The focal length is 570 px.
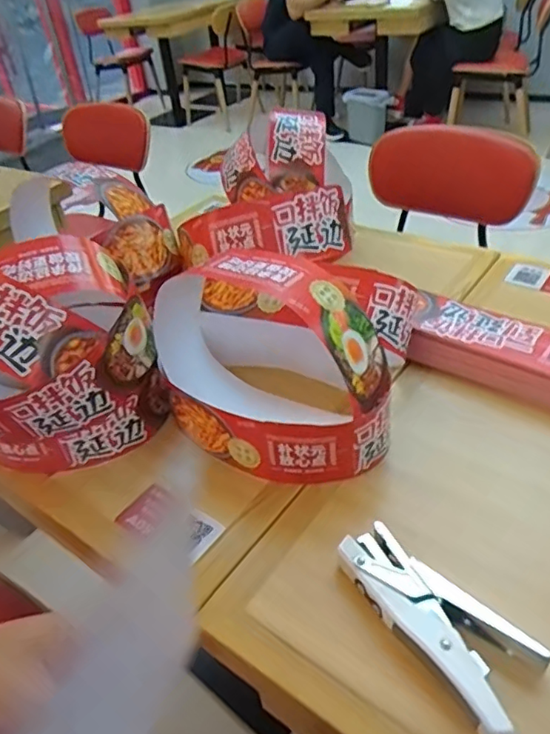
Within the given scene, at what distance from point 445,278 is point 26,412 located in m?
0.674

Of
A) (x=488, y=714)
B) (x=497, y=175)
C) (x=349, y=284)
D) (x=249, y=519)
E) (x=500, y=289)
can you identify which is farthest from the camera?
(x=497, y=175)

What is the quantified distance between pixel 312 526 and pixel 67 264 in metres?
0.340

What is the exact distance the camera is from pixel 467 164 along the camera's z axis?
1.204 m

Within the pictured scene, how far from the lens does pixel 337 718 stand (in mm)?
403

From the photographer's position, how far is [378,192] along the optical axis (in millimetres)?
1333

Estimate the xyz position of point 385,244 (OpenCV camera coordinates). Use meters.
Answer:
(0.184, -0.204, 0.954)

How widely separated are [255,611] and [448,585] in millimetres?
154

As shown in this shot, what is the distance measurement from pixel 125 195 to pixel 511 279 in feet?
1.762

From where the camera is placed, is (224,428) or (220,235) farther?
(220,235)

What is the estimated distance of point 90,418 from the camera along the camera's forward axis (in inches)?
22.34

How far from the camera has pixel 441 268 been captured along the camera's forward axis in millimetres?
934

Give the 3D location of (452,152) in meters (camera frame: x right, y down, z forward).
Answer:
(0.377, -0.455, 1.210)

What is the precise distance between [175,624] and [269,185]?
0.576 metres

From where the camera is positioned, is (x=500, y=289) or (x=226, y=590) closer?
(x=226, y=590)

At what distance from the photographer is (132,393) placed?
580 mm

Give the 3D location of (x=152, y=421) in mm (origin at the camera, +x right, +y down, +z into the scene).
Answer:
(-134, 60, 620)

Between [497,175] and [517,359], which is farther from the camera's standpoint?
[497,175]

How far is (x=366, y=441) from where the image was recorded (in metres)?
0.534

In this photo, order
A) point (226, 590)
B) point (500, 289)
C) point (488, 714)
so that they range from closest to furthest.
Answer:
point (488, 714), point (226, 590), point (500, 289)

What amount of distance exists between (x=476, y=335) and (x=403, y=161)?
2.469 ft

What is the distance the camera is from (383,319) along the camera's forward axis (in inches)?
24.03

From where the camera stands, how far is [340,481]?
554 millimetres
